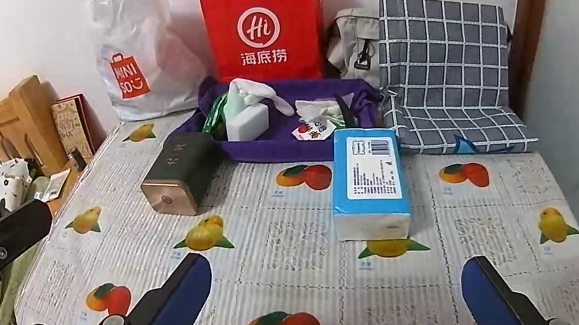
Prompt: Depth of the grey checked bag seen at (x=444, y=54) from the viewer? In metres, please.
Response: 0.545

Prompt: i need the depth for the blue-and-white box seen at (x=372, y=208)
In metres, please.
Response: 0.356

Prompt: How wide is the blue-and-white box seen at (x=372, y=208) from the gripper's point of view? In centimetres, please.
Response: 8.7

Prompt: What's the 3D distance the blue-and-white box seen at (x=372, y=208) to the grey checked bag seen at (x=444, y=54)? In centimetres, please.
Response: 35.7

